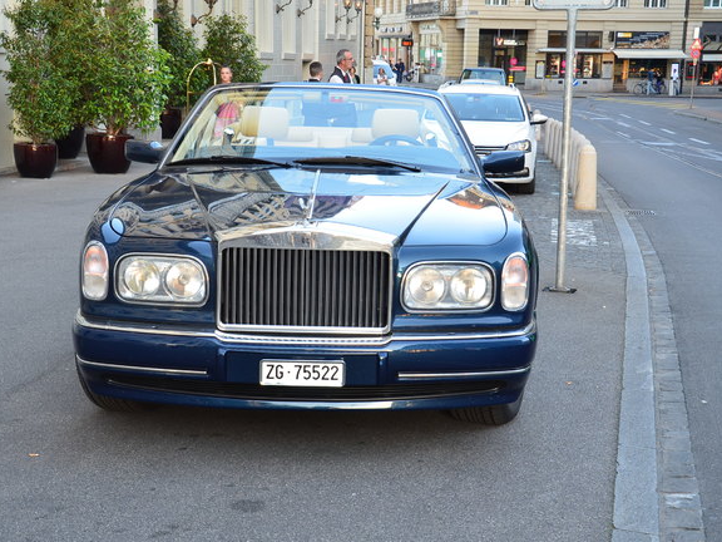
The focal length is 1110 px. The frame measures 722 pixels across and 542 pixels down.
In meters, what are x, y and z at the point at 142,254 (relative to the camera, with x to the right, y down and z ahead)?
(-0.92, -0.07, 4.66)

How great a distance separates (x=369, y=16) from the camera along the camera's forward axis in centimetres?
5100

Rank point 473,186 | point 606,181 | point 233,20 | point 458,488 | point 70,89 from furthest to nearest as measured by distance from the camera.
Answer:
point 233,20
point 606,181
point 70,89
point 473,186
point 458,488

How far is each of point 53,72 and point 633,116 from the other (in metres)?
34.8

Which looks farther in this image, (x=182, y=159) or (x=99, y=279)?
(x=182, y=159)

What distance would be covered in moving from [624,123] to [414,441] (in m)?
37.5

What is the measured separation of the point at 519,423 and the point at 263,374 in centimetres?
154

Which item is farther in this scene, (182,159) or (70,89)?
(70,89)

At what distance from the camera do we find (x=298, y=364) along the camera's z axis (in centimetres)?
452

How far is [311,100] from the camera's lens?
21.3 ft

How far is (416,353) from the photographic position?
455cm

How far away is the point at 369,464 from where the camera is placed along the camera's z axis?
4793 mm

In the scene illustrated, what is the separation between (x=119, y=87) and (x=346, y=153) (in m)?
11.7

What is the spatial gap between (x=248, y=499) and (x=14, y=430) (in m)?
1.41

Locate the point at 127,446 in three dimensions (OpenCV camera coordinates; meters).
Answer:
(-1.04, 0.78, 4.94)

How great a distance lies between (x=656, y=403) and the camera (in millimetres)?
5875

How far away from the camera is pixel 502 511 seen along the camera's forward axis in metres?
4.30

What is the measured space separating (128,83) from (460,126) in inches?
452

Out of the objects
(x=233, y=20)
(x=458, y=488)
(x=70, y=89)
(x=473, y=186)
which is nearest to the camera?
(x=458, y=488)

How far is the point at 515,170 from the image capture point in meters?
6.69

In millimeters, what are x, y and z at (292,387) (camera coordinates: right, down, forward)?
(-282, 479, 4577)

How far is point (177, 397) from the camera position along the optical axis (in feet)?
15.4

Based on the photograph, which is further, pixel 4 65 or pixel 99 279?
pixel 4 65
